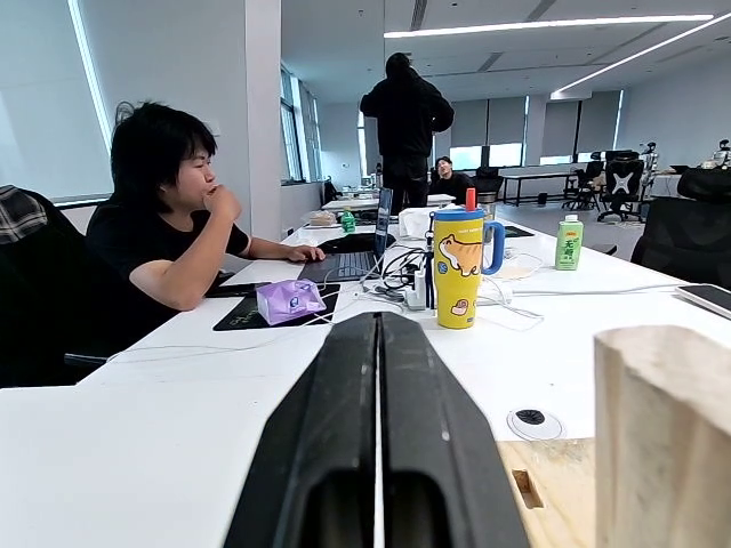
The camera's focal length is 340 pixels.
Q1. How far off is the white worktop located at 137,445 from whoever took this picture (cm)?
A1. About 38.8cm

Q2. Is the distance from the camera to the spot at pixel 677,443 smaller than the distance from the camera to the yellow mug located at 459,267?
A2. Yes

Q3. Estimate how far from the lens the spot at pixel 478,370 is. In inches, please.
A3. About 19.5in

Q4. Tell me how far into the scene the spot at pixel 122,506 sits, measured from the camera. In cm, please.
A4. About 31.2cm

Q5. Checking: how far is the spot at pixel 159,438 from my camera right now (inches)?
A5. About 15.6in

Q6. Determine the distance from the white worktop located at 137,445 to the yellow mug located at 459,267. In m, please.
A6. About 0.509m

